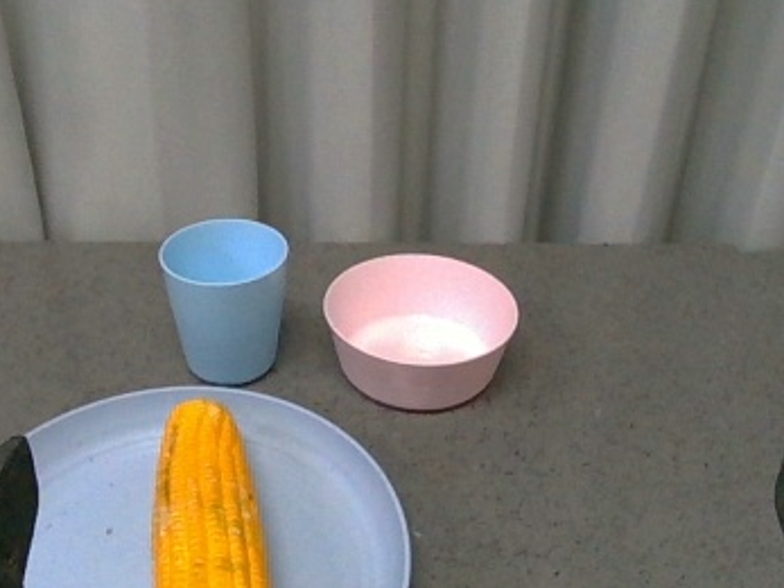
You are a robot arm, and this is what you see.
> In the camera image, does the cup fail to be on the gripper's left? Answer in JSON.
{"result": "no"}
> Suppose the picture is rotated 180 degrees. Which side of the gripper would the cup then be on, right or left? Answer in JSON.
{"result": "right"}
> Suppose the robot wants the corn to leave its view as fast as possible. Should it rotate the camera right or left? Answer in JSON.
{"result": "right"}
> Sweeping a ruler's edge bottom-to-top across the picture, which object does it meet first, the corn or the cup? Answer in JSON.
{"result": "the corn"}
